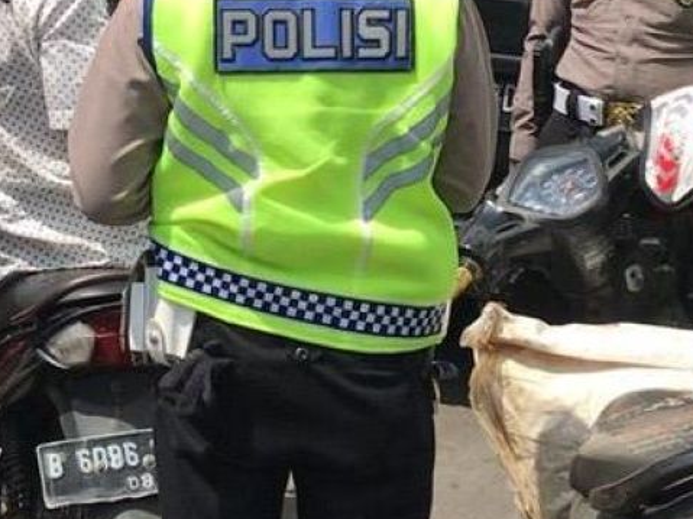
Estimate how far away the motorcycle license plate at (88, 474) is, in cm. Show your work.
Edges: (39, 477), (156, 462)
Physical span ≈ 22.0 cm
Apparent span = sqrt((156 - 39)^2 + (477 - 462)^2) = 118 px
Focal length ≈ 1710 px
Depth = focal length * physical span / apparent span = 1710 * 22.0 / 118 = 318.8 cm
